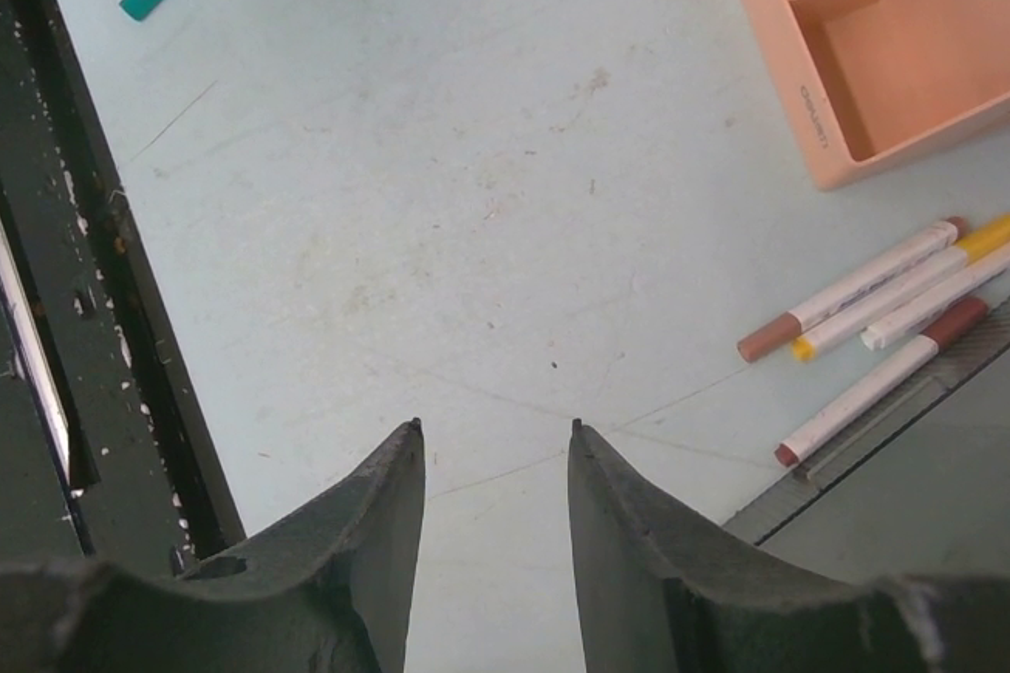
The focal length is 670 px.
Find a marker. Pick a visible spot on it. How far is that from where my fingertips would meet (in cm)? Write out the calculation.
Where the fingertips would meet: pixel (494, 436), depth ≈ 14.9 cm
Marker: pixel (967, 310), depth ≈ 32.2 cm
Forward = object depth - fingertip depth = 32.2 - 14.9 = 17.3 cm
Right of the fingertips ≈ 22.9 cm
Down from the fingertips ≈ -4.2 cm
Straight-line distance = √(forward² + right² + down²) = √(17.3² + 22.9² + (-4.2)²) = 29.0 cm
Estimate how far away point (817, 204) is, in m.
0.337
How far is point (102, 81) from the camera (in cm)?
37.8
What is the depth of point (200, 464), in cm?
37.1
